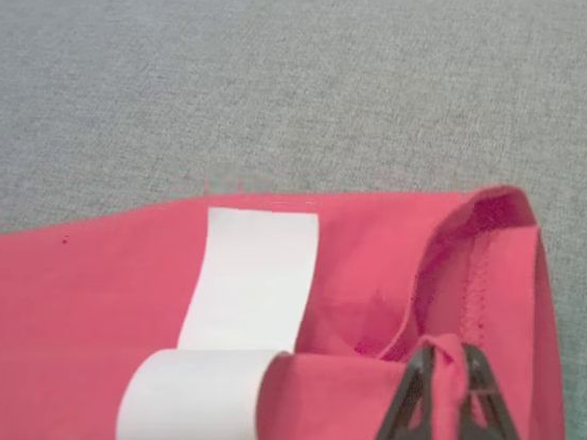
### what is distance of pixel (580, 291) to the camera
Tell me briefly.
The camera is 144 millimeters from pixel (580, 291).

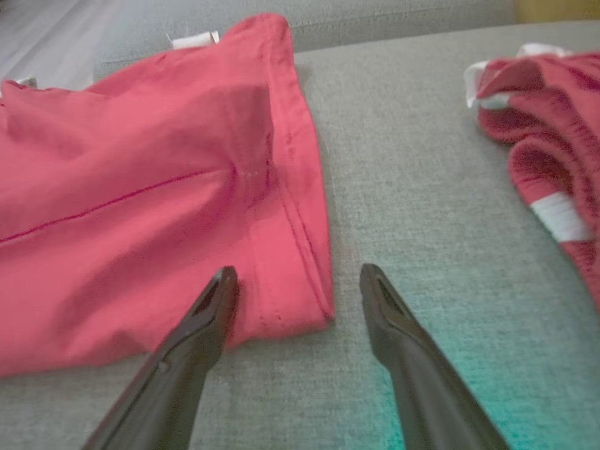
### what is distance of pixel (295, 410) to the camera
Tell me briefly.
The camera is 85 millimeters from pixel (295, 410).

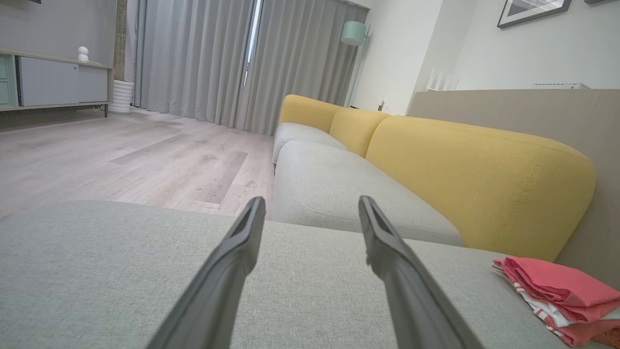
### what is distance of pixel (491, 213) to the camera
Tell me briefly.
The camera is 705 millimeters from pixel (491, 213).

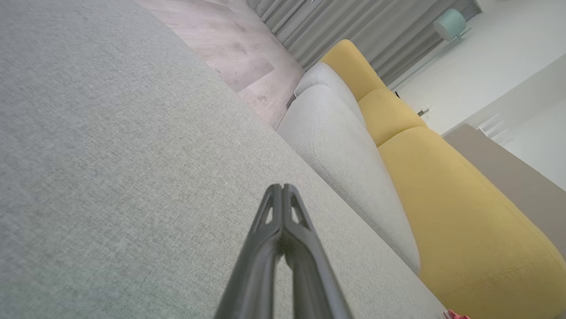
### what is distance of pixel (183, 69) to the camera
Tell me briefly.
The camera is 305 millimeters from pixel (183, 69).

